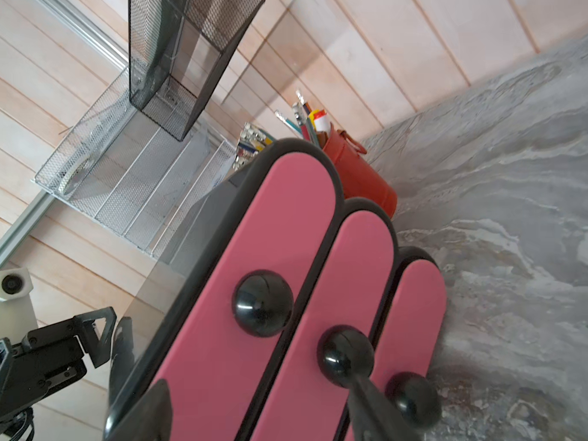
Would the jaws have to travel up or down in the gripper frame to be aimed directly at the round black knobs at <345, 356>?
down
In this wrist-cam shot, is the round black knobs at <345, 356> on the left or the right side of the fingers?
right
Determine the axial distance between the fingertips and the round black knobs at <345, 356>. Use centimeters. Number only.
4.7
